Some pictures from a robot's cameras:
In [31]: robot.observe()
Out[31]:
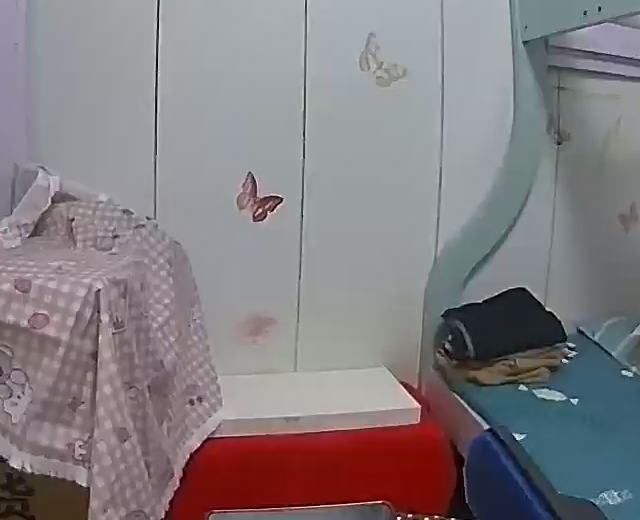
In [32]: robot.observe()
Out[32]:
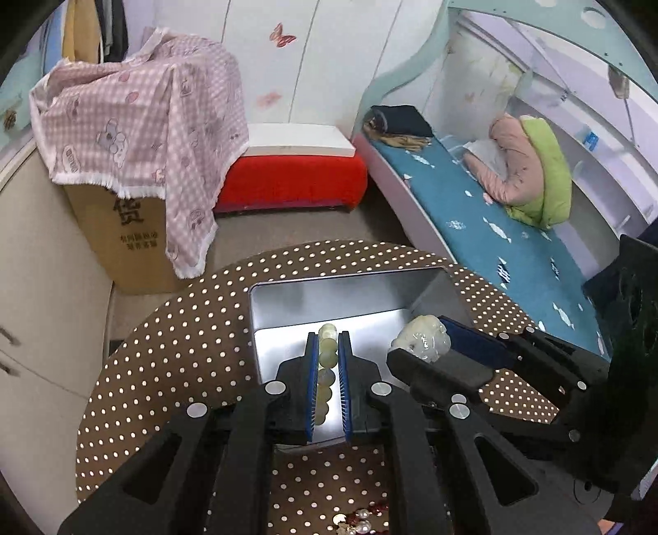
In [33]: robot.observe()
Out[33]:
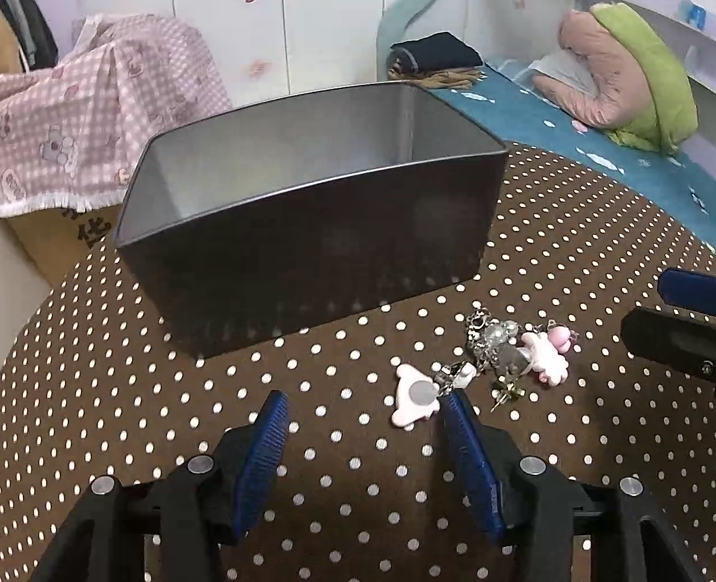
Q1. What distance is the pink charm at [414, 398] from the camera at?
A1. Approximately 12 cm.

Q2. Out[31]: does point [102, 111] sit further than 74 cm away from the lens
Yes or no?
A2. yes

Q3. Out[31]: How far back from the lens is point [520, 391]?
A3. The camera is 154 cm from point [520, 391].

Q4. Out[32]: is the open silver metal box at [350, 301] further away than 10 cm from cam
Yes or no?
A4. yes

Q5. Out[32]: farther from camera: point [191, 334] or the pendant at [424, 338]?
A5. Probably point [191, 334].

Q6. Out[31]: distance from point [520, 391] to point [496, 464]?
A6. Straight line: 155 cm.

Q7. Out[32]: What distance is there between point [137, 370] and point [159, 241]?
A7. It's about 71 cm.

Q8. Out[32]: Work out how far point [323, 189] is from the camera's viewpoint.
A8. 122 cm, roughly.

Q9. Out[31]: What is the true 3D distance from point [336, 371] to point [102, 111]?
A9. Approximately 100 cm.

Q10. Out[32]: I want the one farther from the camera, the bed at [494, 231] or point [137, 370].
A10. Looks like the bed at [494, 231].

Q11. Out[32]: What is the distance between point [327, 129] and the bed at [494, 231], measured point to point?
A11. About 99 cm.

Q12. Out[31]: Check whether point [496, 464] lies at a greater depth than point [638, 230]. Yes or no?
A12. no

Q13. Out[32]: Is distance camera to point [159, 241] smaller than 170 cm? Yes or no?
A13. yes

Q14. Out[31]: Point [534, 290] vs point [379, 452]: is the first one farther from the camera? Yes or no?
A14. yes

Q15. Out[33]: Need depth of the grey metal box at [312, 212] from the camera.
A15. 11 cm or so.

